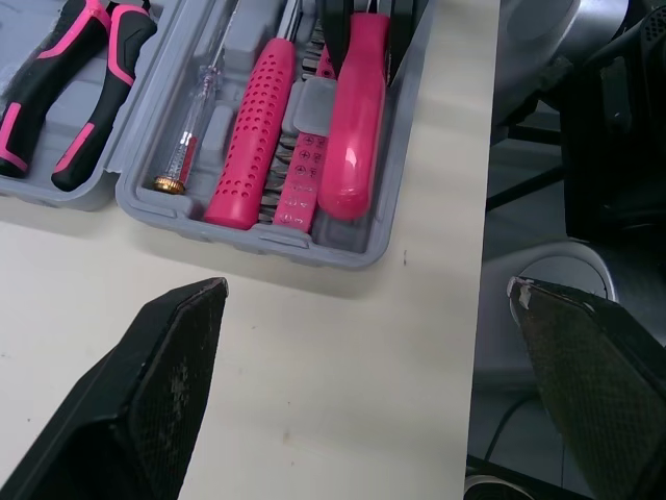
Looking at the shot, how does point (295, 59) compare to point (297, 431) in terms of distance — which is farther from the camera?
point (295, 59)

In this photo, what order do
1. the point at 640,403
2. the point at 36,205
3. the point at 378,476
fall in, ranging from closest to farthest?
the point at 640,403, the point at 378,476, the point at 36,205

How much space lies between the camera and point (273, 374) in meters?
0.17

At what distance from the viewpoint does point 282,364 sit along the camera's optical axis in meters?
0.17

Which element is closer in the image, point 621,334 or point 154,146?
point 621,334

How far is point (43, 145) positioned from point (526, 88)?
1.119 ft

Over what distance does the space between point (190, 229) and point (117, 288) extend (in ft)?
0.15

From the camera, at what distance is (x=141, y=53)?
196 millimetres

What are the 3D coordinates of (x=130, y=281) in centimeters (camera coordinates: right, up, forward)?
(-9.1, -1.5, 18.0)

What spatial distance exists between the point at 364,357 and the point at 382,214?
62 millimetres

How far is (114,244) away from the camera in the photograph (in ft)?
0.61

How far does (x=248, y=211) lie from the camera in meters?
0.17

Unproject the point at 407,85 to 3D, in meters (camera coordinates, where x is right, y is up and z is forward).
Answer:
(0.034, 0.078, 0.196)

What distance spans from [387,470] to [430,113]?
16.9 centimetres

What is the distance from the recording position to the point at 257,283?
183 mm

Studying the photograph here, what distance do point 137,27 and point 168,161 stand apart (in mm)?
73

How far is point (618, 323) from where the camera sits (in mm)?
69

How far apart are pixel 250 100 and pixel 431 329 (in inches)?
5.24

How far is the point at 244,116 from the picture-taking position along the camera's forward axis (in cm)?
18.9

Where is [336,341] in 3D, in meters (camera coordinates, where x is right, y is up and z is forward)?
(0.000, -0.040, 0.177)

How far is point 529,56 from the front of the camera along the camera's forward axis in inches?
12.68

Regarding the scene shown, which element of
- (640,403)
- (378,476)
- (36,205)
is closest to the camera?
(640,403)
